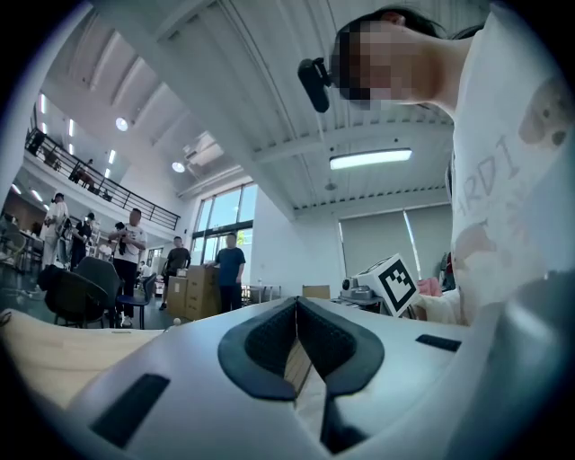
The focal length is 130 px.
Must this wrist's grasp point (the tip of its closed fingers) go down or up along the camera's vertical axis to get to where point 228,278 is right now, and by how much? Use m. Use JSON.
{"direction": "down", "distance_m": 0.733}

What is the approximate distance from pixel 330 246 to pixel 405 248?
187.1 cm

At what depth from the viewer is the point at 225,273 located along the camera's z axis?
207.1cm

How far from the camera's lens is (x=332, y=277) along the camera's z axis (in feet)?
9.55

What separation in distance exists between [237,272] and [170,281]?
1.47m

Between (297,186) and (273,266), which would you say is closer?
(297,186)

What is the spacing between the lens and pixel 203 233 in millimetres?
4597

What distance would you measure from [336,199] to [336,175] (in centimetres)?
84.1

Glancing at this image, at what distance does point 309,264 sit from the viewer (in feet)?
10.34

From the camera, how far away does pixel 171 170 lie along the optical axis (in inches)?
173.13

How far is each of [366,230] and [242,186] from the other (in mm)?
4434

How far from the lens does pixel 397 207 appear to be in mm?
2820

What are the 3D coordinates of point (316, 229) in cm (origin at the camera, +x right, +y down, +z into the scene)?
(66.4, -4.1, 336.9)

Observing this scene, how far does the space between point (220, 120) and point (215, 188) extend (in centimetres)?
426.7

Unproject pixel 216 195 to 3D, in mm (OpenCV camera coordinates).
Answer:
(-3049, -1492, 5144)

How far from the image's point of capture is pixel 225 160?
442.5 cm

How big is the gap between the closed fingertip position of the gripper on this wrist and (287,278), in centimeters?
326.7

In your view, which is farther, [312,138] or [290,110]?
[312,138]

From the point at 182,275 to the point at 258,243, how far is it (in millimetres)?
2026

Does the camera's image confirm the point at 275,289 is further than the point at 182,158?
No

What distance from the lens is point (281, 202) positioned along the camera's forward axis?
282.5 cm

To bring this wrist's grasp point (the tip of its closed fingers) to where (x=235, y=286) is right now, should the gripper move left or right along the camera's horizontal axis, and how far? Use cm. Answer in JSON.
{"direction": "left", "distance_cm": 90.5}

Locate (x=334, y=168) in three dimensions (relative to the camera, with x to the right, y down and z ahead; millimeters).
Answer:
(640, -908, 1804)

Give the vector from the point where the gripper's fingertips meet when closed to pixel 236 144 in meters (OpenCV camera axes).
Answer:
(-0.695, -1.173, 1.390)

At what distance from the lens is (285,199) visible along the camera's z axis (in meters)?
2.98

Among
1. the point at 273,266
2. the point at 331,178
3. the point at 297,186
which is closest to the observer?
the point at 331,178

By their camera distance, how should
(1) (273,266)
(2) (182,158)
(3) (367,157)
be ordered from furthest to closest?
(2) (182,158) → (1) (273,266) → (3) (367,157)
